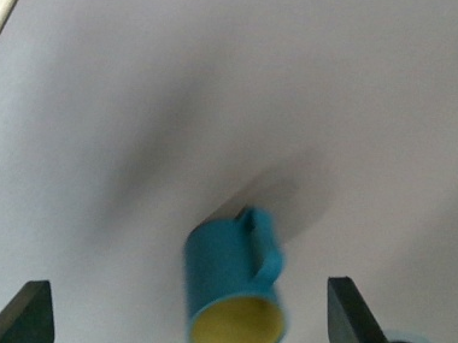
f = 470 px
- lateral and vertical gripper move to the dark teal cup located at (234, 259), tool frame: right 2.3 centimeters, then down 8.5 centimeters
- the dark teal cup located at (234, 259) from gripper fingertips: 22.9 centimeters
